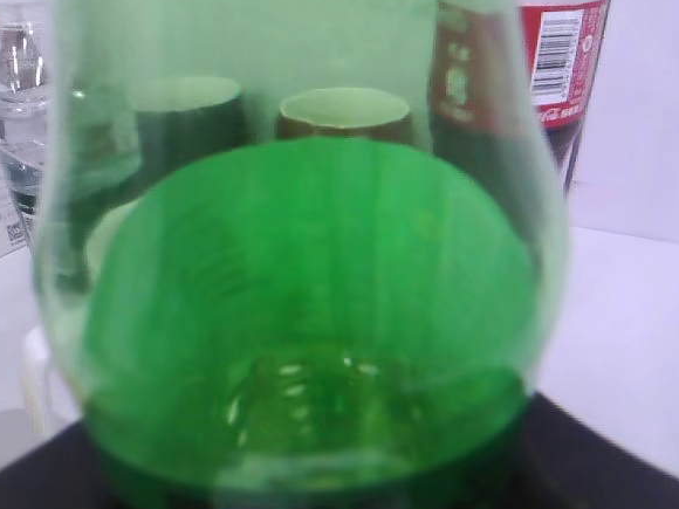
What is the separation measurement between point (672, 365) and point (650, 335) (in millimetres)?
24

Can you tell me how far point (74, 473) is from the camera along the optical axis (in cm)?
6.9

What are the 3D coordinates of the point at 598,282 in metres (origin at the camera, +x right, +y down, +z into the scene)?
(0.156, 0.017, 0.352)

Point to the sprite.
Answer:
(301, 276)

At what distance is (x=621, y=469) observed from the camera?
0.227 feet

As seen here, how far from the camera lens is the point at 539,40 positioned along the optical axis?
21.3 cm

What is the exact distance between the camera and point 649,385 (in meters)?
0.283

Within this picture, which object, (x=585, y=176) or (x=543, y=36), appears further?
(x=585, y=176)

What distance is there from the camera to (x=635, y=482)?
66 mm

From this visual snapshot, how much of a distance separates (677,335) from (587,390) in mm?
69

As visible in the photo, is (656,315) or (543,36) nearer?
(543,36)

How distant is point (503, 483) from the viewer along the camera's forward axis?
0.252ft

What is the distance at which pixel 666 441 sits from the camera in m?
0.259

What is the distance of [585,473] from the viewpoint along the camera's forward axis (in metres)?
0.068

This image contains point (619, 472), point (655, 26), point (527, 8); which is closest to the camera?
point (619, 472)

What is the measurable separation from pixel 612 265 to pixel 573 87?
0.175 metres

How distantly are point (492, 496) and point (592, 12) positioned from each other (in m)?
0.188

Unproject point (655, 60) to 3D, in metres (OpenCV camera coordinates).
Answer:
(0.174, -0.107, 0.321)
